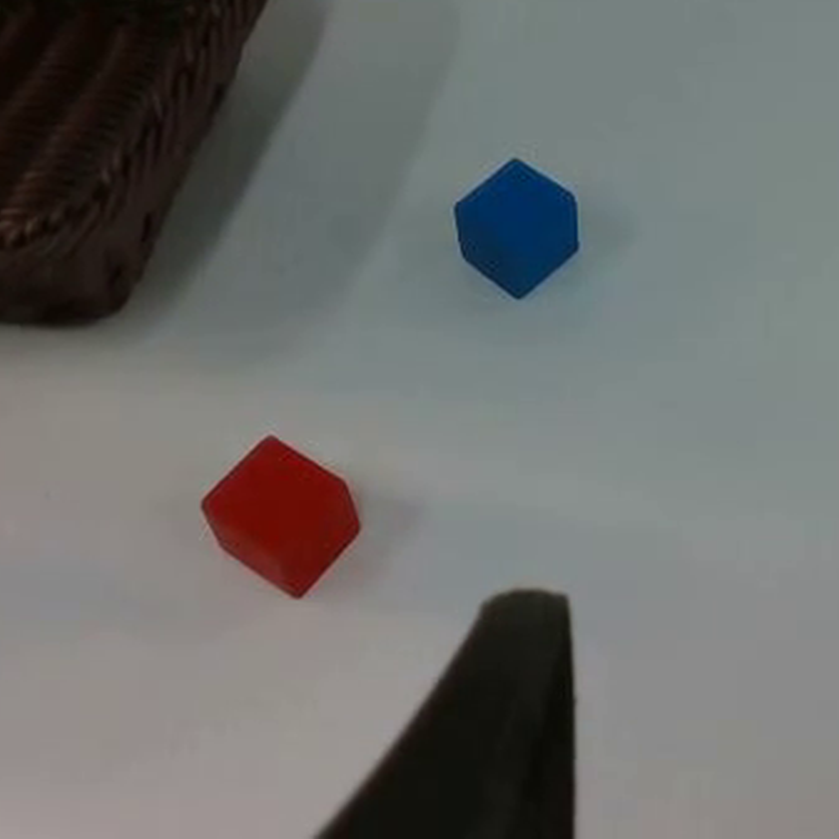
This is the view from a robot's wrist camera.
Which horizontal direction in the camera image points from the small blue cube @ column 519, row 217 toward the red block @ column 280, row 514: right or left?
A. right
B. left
B
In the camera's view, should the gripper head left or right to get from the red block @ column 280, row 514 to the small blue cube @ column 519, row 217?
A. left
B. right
B
